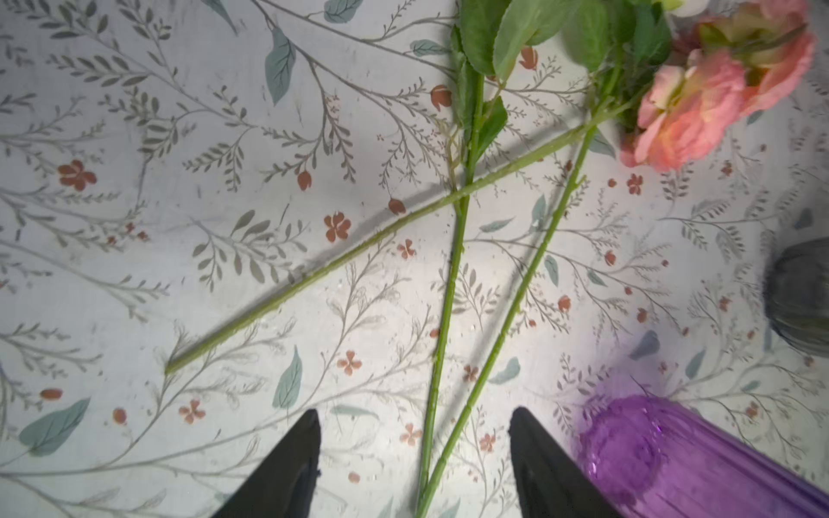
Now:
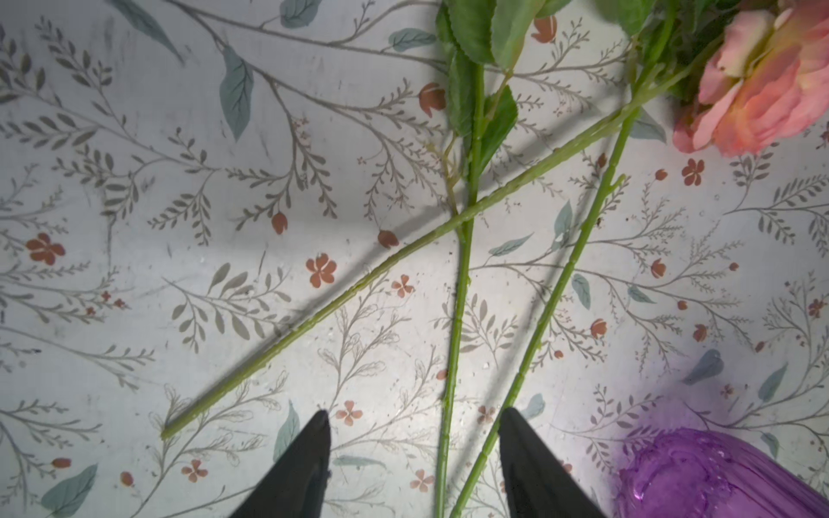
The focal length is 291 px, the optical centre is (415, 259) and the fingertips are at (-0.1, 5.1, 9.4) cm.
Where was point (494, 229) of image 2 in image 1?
[485, 209]
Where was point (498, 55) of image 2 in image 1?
[497, 66]
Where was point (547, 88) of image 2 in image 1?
[529, 103]
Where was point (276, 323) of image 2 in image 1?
[290, 270]
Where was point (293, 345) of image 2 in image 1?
[305, 293]
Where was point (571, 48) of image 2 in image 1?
[548, 77]
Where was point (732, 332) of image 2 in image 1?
[665, 317]
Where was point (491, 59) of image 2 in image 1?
[491, 69]
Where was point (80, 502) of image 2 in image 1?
[64, 439]
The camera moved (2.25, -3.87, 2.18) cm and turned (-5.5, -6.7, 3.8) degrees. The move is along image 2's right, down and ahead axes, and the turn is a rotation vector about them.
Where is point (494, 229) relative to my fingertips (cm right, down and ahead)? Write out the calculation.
Same point in image 1: (485, 209)
Lens distortion: small
Corrected for the turn = (485, 209) rotated by (5.5, 6.7, -3.8) degrees = (520, 171)
Parallax in y = 171 − 229 = -58 px
Pixels from centre = 171 − 259 = -88 px
Depth = (focal length × move down − pixels from centre × move ahead) ÷ parallax = (291 × (-3.87) − (-88) × 2.18) ÷ (-58) = (-1126.17 − (-191.84)) ÷ (-58) = -934.33 ÷ (-58) = 16.1 cm
Right of the camera = (x − centre x) × depth ÷ focal length = (494 − 415) × 16.1 ÷ 291 = 4.4 cm
Down from the camera = (y − centre y) × depth ÷ focal length = (229 − 259) × 16.1 ÷ 291 = -1.7 cm
Offset = (right, down, depth) − fingertips = (4.4, -1.7, 16.1) − (-0.1, 5.1, 9.4) = (4.5, -6.8, 6.7) cm
Between the fingers? no
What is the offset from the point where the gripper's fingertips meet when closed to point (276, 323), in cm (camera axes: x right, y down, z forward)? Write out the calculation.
Same point in image 1: (290, 270)
Lens distortion: small
Corrected for the turn = (290, 270) rotated by (5.5, 6.7, -3.8) degrees = (329, 249)
Parallax in y = 249 − 323 = -74 px
Pixels from centre = 249 − 259 = -10 px
Depth = (focal length × move down − pixels from centre × move ahead) ÷ parallax = (291 × (-3.87) − (-10) × 2.18) ÷ (-74) = (-1126.17 − (-21.8)) ÷ (-74) = -1104.37 ÷ (-74) = 14.9 cm
Right of the camera ≈ -7.2 cm
Down from the camera ≈ 3.1 cm
Offset = (right, down, depth) − fingertips = (-7.2, 3.1, 14.9) − (-0.1, 5.1, 9.4) = (-7.1, -2.0, 5.5) cm
Between the fingers? no
